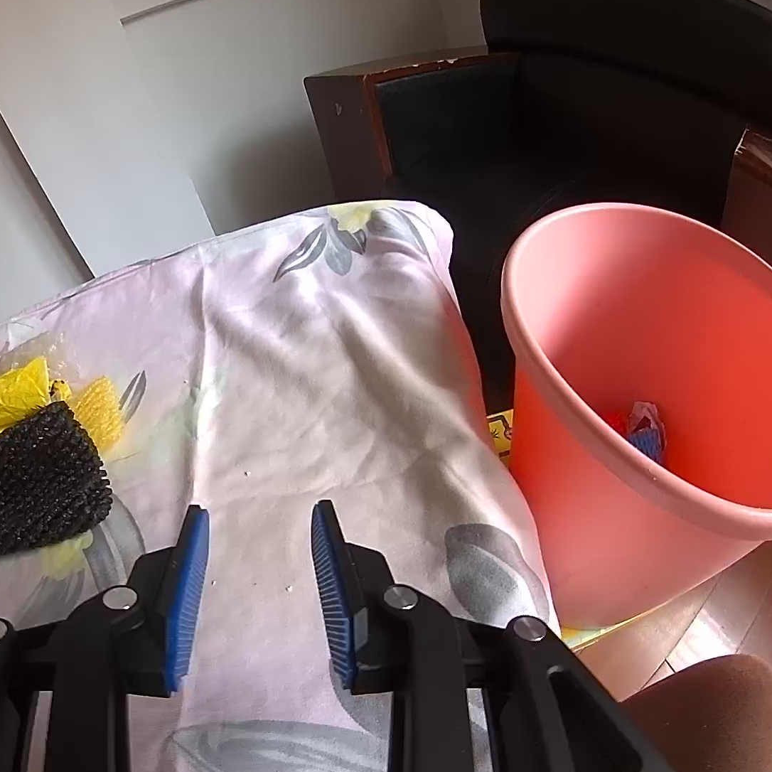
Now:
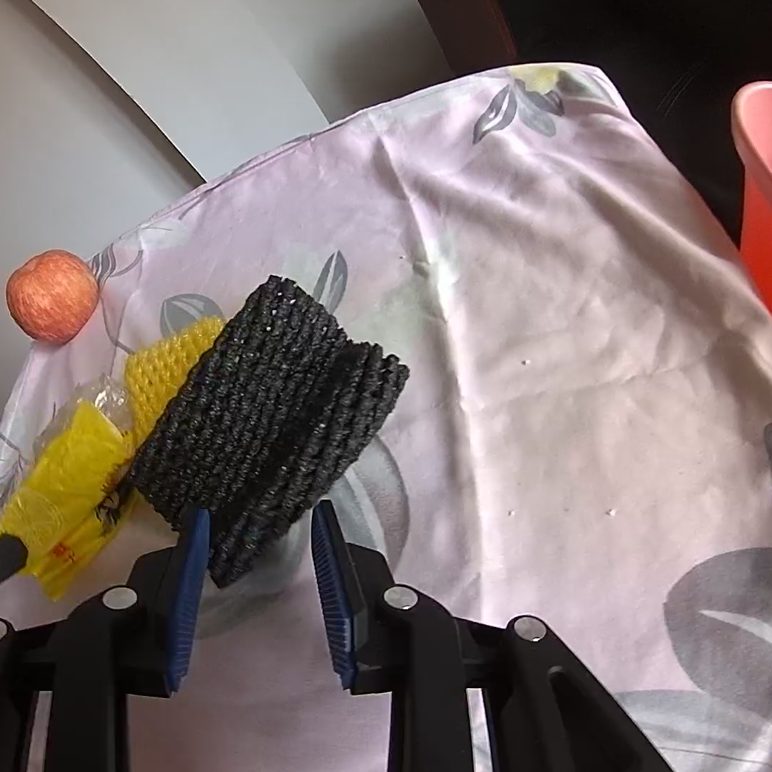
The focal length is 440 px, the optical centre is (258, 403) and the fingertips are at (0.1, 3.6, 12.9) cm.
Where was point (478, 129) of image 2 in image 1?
[282, 267]
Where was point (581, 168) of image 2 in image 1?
[351, 308]
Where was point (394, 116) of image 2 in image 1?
[218, 250]
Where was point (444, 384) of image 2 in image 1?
[184, 487]
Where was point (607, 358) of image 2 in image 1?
[312, 473]
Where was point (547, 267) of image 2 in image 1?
[289, 397]
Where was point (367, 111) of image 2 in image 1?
[198, 244]
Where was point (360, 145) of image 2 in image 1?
[186, 275]
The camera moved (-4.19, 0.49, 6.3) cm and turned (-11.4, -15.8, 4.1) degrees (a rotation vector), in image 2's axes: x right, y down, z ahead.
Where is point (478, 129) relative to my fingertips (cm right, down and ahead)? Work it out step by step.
Match in image 1: (282, 267)
Lens distortion: too large to triangulate
Depth by eye ~ 19.2 cm
Right of the camera ~ 12.7 cm
Down from the camera ~ -15.8 cm
Offset = (right, down, depth) - fingertips = (12.7, -15.8, 19.2) - (0.1, 3.6, 12.9) = (12.6, -19.4, 6.3) cm
Would the fingertips close on that exact spot? no
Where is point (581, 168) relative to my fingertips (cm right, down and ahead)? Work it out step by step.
Match in image 1: (351, 308)
Lens distortion: too large to triangulate
Depth by eye ~ 14.0 cm
Right of the camera ~ 15.1 cm
Down from the camera ~ -10.9 cm
Offset = (right, down, depth) - fingertips = (15.1, -10.9, 14.0) - (0.1, 3.6, 12.9) = (15.0, -14.5, 1.1) cm
Would the fingertips close on that exact spot? no
